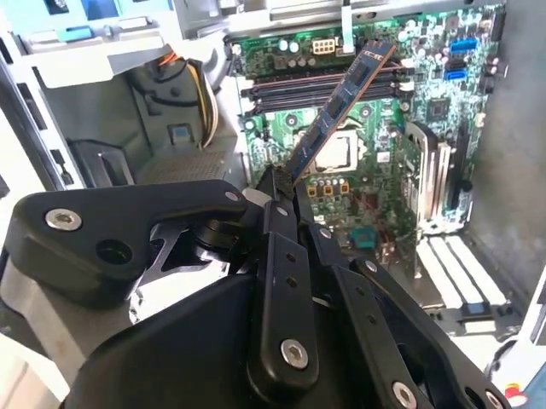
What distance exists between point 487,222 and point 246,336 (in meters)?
0.377

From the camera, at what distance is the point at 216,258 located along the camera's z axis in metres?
0.108

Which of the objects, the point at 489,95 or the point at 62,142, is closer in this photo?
the point at 62,142

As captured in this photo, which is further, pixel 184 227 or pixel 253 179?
pixel 253 179

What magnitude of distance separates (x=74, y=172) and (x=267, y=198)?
146mm

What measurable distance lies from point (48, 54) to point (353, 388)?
0.212 metres

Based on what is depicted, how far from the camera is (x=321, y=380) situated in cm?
6.7

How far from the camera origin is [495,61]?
0.305 metres

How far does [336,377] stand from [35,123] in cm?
21.5

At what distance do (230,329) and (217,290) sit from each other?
0.035ft

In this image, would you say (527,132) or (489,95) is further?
(489,95)

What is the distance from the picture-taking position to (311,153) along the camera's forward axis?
15.7cm

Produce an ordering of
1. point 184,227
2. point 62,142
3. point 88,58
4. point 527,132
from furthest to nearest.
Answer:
1. point 527,132
2. point 62,142
3. point 88,58
4. point 184,227

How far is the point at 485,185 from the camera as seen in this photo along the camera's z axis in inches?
14.02

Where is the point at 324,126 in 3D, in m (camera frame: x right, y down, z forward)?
(0.024, -0.035, 0.154)

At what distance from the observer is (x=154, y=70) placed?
0.890 feet

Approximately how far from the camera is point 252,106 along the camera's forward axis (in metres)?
0.327

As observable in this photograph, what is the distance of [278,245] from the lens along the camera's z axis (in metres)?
0.097

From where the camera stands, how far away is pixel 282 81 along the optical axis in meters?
0.307

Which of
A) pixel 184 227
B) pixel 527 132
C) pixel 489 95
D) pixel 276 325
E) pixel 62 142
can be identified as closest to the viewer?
pixel 276 325

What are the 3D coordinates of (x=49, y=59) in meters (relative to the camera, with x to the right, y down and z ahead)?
(-0.121, -0.079, 0.181)

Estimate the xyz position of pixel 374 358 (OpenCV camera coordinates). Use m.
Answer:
(0.021, 0.032, 0.069)

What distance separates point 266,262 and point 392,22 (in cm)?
29.7
